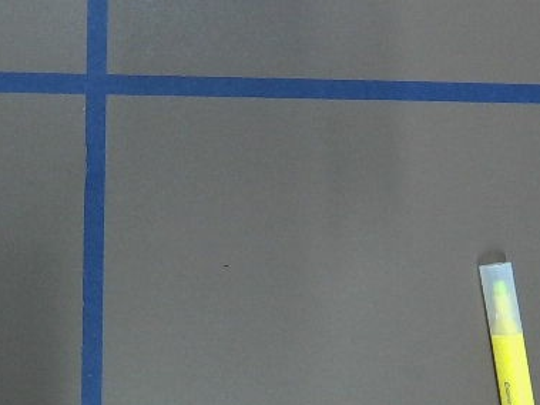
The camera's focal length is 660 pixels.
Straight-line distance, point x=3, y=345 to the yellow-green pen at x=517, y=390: 260 mm.
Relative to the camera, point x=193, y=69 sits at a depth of 334 mm.
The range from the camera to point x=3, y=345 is 311 mm.
